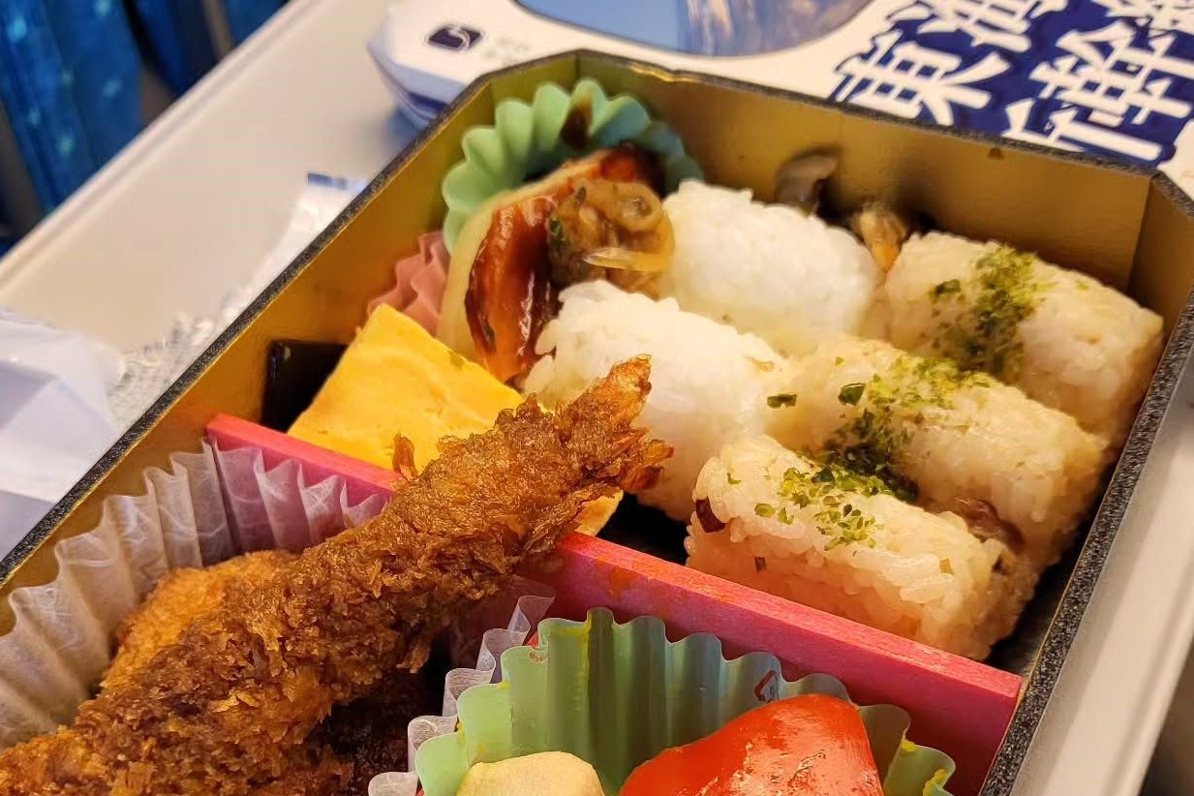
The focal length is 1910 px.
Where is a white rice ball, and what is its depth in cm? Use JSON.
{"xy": [852, 550], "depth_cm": 27.7}
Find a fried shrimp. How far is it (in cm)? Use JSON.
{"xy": [294, 653], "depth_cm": 26.0}
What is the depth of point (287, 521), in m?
0.303
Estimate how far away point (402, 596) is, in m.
0.266
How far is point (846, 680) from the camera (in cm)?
26.7
